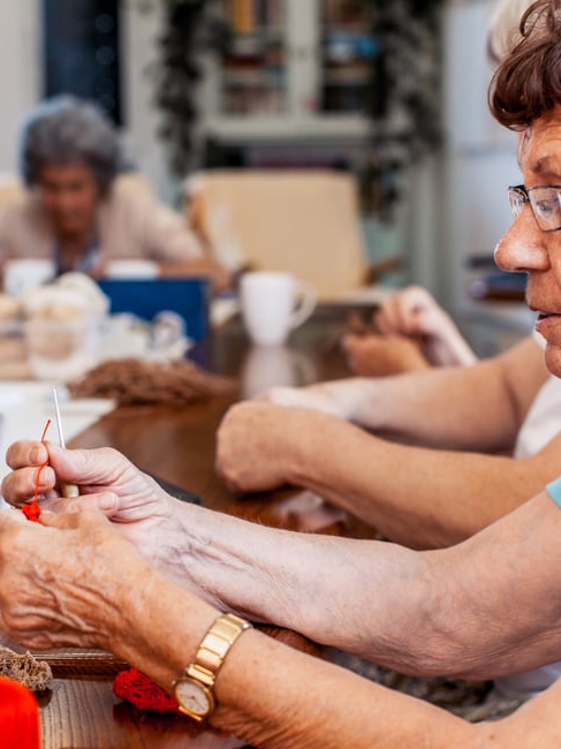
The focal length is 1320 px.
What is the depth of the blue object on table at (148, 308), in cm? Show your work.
Edges: (109, 310), (209, 310)
Real span ≈ 20.9 cm
Apparent span = 209 - 109 = 100 px
Depth = focal length × real span / apparent span = 1320 × 20.9 / 100 = 275.9 cm
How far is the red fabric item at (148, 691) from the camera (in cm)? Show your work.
Edges: (117, 673), (177, 713)
Real span ≈ 4.9 cm
Apparent span = √((177 - 117)² + (713 - 673)²) = 72 px
Depth = focal length × real span / apparent span = 1320 × 4.9 / 72 = 89.8 cm
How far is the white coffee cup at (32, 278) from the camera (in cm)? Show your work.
Edges: (3, 287), (52, 261)
Real span ≈ 11.8 cm
Apparent span = √((52 - 3)² + (287 - 261)²) = 55 px
Depth = focal length × real span / apparent span = 1320 × 11.8 / 55 = 283.2 cm
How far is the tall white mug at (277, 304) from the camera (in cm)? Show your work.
Edges: (239, 301), (317, 301)
Real span ≈ 16.1 cm
Apparent span = 317 - 239 = 78 px
Depth = focal length × real span / apparent span = 1320 × 16.1 / 78 = 272.5 cm
